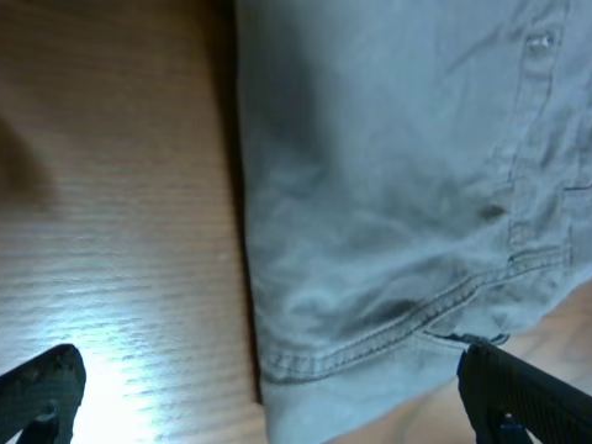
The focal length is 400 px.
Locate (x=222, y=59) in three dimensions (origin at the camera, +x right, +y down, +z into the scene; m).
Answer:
(-0.028, -0.061, 0.148)

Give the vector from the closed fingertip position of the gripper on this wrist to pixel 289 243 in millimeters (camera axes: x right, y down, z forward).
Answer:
(3, -25, 63)

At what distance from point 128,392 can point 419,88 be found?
17.1cm

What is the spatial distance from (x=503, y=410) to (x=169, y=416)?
138 mm

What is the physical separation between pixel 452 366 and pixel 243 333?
0.114 m

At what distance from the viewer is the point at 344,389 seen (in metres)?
0.178

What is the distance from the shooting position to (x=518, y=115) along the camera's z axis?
210mm

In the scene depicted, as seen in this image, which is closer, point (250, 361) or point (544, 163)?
point (250, 361)

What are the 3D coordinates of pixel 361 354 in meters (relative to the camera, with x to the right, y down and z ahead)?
(0.029, 0.059, 0.180)

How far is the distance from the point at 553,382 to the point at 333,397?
0.115 m

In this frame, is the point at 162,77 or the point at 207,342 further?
the point at 207,342

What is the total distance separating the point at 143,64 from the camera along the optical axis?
13.3 cm

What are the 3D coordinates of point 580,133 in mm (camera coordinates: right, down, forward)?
(169, -52, 246)

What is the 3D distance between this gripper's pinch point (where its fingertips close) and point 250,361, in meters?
0.100

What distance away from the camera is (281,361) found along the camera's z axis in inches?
6.49

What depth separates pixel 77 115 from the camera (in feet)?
0.411

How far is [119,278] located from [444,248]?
152 mm

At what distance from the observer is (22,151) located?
11.9 centimetres

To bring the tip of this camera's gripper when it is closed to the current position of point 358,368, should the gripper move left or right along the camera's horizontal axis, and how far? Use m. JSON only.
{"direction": "right", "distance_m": 0.034}

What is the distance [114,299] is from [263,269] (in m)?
0.057

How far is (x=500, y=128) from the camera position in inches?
8.07

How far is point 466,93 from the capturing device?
0.183 meters

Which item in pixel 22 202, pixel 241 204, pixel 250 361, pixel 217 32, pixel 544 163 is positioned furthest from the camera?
pixel 544 163

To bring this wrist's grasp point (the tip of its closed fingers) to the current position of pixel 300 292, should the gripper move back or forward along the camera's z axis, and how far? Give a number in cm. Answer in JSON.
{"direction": "forward", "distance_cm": 6.7}

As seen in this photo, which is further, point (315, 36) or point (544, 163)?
point (544, 163)

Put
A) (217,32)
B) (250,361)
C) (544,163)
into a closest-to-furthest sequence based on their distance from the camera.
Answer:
1. (217,32)
2. (250,361)
3. (544,163)

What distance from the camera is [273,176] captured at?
148 mm
